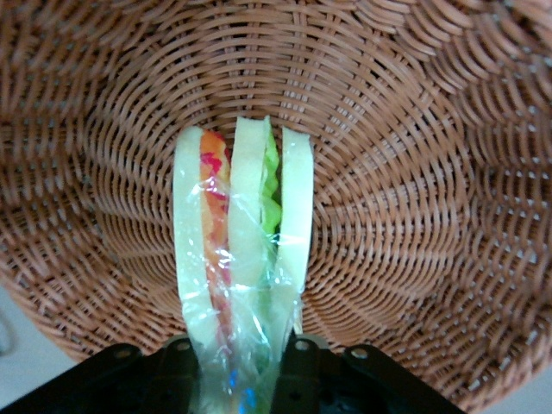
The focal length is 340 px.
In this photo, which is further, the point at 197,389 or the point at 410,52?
the point at 410,52

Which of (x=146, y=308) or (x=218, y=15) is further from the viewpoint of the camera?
(x=146, y=308)

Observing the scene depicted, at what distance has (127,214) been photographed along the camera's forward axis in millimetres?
199

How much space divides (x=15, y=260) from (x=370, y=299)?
202 mm

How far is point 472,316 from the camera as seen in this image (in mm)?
178

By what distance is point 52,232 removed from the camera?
0.192 metres

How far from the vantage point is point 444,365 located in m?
0.186

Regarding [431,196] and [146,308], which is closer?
[431,196]

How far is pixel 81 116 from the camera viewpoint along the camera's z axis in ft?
0.569

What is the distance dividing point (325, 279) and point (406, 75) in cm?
11.6

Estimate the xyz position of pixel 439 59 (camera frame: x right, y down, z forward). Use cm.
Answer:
(6.5, -6.1, 13.3)

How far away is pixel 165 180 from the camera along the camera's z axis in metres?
0.182

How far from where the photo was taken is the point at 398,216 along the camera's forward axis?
6.77 inches

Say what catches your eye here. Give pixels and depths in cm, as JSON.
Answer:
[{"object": "plastic-wrapped sandwich", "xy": [238, 251], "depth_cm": 12.4}]

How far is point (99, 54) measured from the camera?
15.3 centimetres

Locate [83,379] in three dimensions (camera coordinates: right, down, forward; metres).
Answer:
(-0.058, 0.050, 0.099)

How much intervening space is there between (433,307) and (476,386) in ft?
0.148

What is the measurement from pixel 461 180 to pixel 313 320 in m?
0.124
